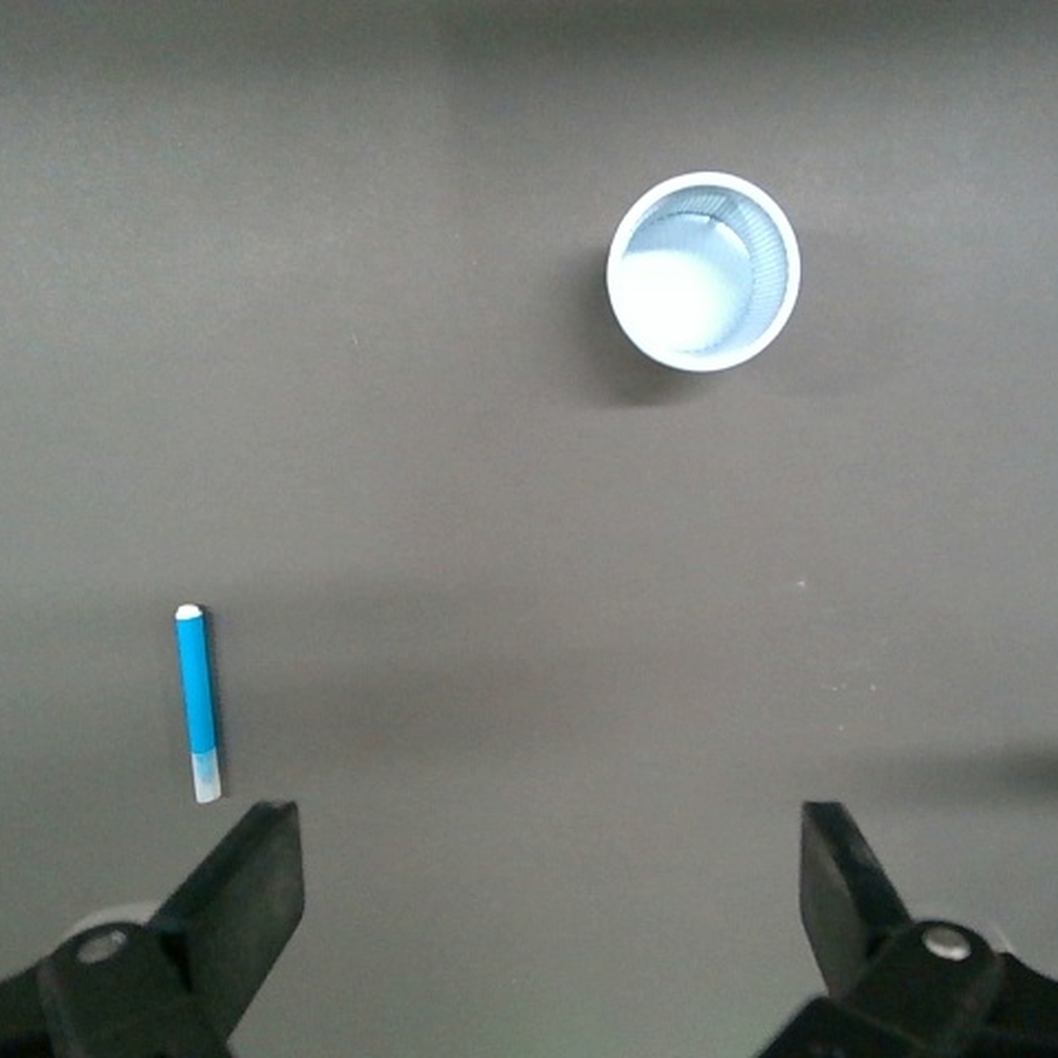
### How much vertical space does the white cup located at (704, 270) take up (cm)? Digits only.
9.2

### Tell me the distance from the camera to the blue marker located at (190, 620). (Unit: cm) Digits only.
52.4

